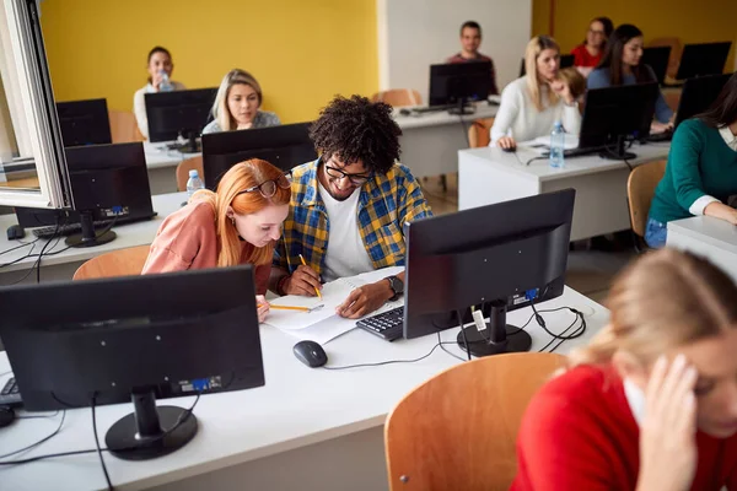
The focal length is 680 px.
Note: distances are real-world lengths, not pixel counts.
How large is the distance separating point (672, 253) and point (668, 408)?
0.73ft

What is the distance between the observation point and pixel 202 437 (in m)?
1.41

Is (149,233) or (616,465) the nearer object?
(616,465)

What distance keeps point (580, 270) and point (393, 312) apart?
2285 mm

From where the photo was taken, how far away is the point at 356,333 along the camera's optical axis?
5.95 feet

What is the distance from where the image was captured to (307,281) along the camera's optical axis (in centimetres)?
203

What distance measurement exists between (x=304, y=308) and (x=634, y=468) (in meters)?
1.09

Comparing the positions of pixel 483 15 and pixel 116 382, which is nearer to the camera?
pixel 116 382

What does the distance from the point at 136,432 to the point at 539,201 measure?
1061 mm

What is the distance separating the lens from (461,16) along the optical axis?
6297mm

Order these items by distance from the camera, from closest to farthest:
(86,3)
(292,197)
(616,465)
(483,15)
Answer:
1. (616,465)
2. (292,197)
3. (86,3)
4. (483,15)

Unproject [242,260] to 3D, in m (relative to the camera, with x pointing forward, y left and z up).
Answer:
(2.01, 0.37, -0.05)

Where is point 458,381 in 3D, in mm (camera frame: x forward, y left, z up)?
(1312, -175, -263)

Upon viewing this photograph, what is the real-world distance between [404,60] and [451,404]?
5.29 metres

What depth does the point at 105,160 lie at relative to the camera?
8.45 ft

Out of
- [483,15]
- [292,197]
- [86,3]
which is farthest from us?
[483,15]

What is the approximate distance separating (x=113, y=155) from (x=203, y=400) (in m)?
1.38

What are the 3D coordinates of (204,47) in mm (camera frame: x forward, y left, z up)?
(5805, 1406, 1701)

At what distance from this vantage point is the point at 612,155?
3557mm

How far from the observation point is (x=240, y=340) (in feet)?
4.41

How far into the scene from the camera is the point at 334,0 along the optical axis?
19.8 feet

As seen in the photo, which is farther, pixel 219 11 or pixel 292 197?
pixel 219 11

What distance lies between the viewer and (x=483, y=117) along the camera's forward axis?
5.06m
